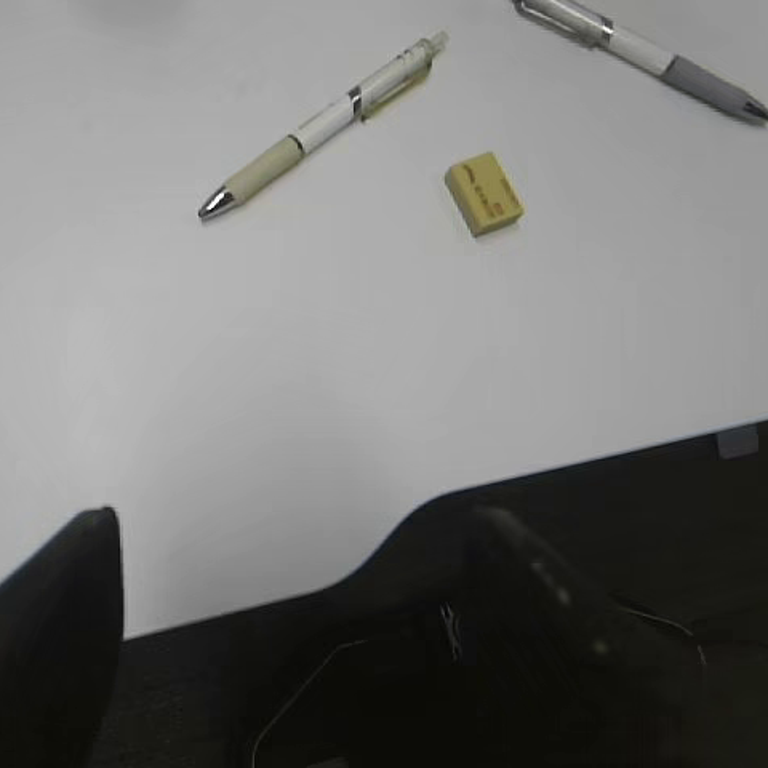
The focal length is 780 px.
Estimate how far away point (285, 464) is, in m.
0.311
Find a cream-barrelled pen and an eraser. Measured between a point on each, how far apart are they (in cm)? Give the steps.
Cream-barrelled pen: at (412, 64), depth ~ 36.0 cm
Eraser: at (484, 192), depth ~ 34.1 cm
Gap in the image plane ~ 6.8 cm
Depth gap = 36.0 - 34.1 = 1.9 cm
Straight-line distance = sqrt(gap in the image plane**2 + depth gap**2) = sqrt(6.8**2 + 1.9**2) = 7.1 cm
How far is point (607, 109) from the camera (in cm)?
37.0
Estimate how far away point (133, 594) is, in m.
0.292
